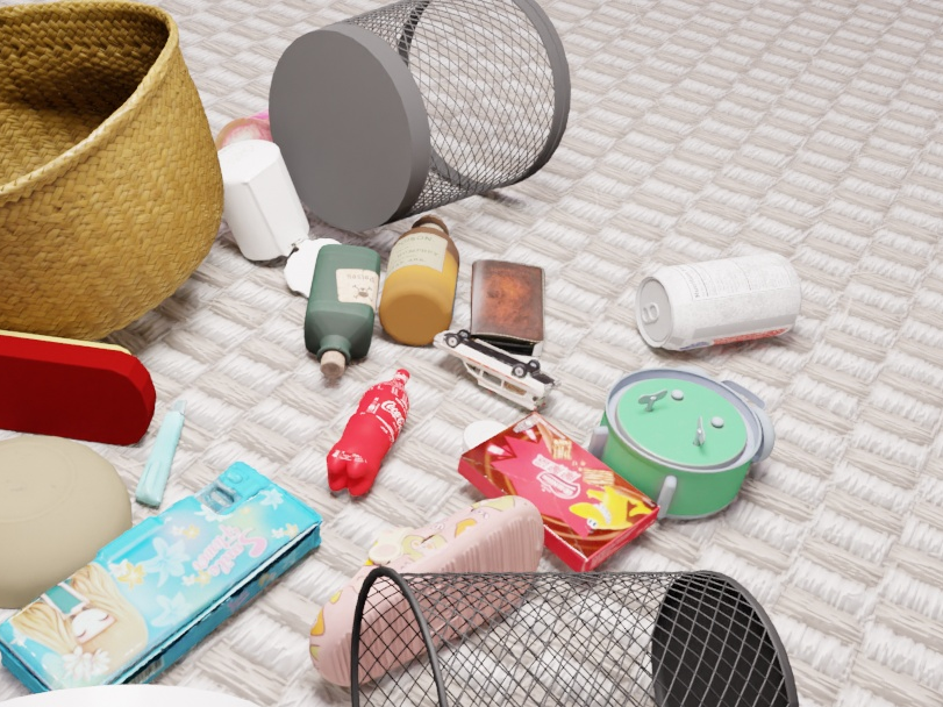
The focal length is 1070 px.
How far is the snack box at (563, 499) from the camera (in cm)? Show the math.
Opposite edges: (494, 433), (627, 543)
True size ≈ 13.4 cm
Apparent size = √((627 - 494)² + (543 - 433)²) = 173 px
Depth = focal length × true size / apparent size = 1070 × 13.4 / 173 = 82.9 cm
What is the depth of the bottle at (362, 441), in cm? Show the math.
Opposite edges: (401, 368), (335, 492)
True size ≈ 11.5 cm
Apparent size = √((401 - 335)² + (492 - 368)²) = 140 px
Depth = focal length × true size / apparent size = 1070 × 11.5 / 140 = 87.9 cm
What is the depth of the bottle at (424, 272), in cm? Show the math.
Opposite edges: (429, 214), (410, 346)
True size ≈ 12.6 cm
Apparent size = √((429 - 410)² + (346 - 214)²) = 133 px
Depth = focal length × true size / apparent size = 1070 × 12.6 / 133 = 101.4 cm
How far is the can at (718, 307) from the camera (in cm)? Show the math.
Opposite edges: (636, 314), (801, 289)
True size ≈ 15.5 cm
Apparent size = √((801 - 636)² + (314 - 289)²) = 167 px
Depth = focal length × true size / apparent size = 1070 × 15.5 / 167 = 99.3 cm
